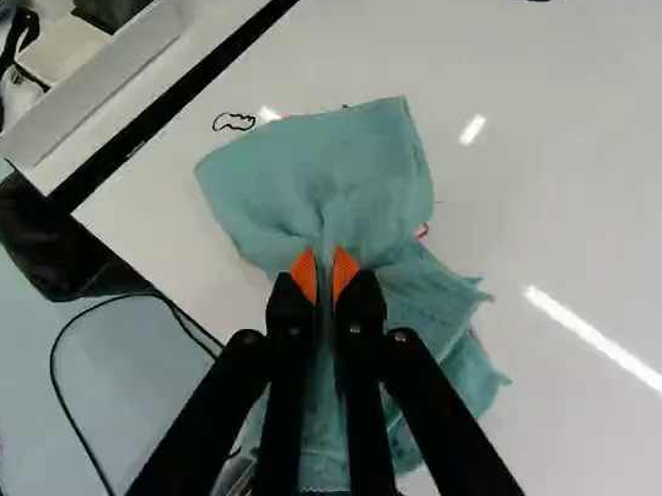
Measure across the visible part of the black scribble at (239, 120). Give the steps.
True span: about 3.8 cm
Edges: (214, 122), (255, 120)
Span in the image = sqrt((255 - 214)^2 + (122 - 120)^2) = 41 px
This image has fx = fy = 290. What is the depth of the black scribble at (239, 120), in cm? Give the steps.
Distance = focal length * true span / span in the image = 290 * 3.8 / 41 = 26.9 cm
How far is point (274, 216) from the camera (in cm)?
21.0
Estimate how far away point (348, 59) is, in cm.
29.3
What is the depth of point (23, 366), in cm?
88.3
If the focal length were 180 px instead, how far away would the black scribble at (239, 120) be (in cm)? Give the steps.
Distance = focal length * true span / span in the image = 180 * 3.8 / 41 = 16.7 cm
